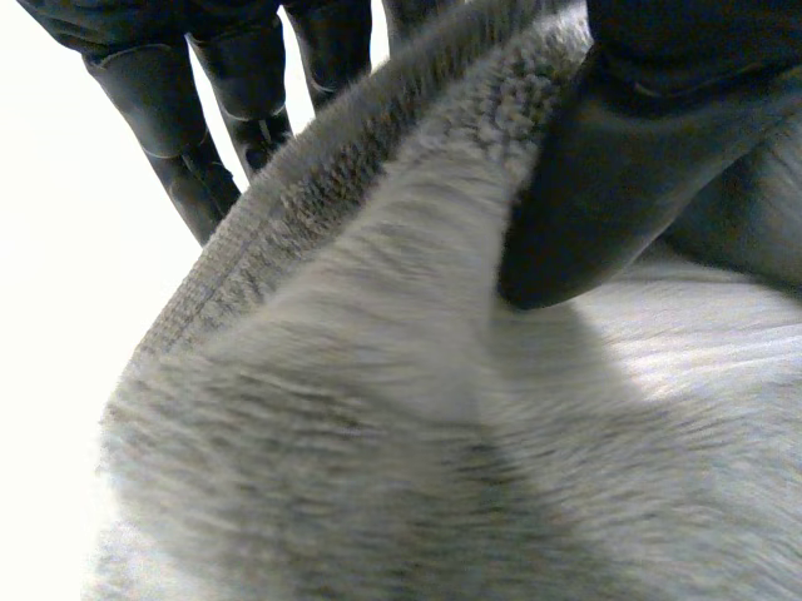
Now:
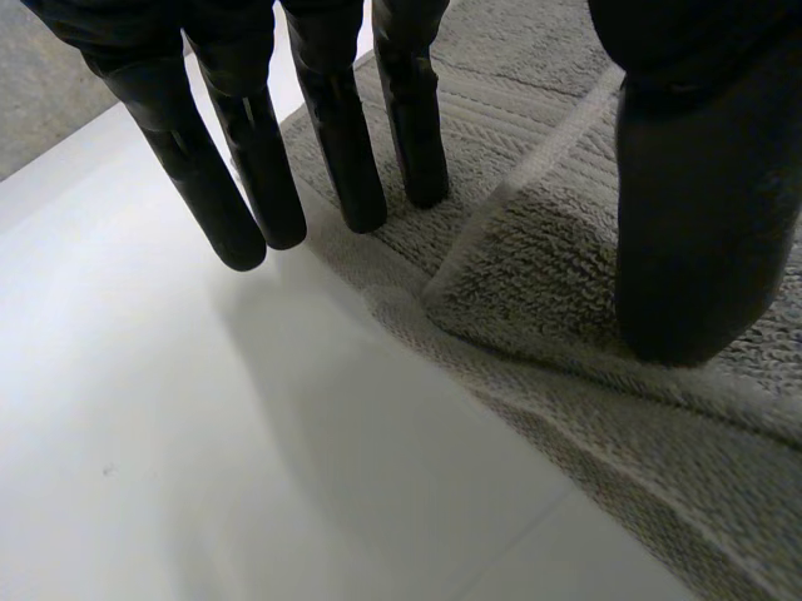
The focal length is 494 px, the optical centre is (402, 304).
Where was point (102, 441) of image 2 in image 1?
out of view
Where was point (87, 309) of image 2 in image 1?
out of view
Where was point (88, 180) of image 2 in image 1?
out of view
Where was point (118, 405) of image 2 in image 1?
out of view
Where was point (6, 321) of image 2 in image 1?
out of view
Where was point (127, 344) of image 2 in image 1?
out of view
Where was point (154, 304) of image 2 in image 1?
out of view
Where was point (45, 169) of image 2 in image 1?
out of view
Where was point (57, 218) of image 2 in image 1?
out of view
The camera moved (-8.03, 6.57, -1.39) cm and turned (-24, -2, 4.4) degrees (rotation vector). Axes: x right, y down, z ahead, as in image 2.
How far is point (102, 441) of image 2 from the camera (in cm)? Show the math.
Same point in image 1: out of view, so can't triangulate
Estimated depth ≈ 16.8 cm
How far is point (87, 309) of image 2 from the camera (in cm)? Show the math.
Same point in image 1: out of view, so can't triangulate
Estimated depth ≈ 22.8 cm
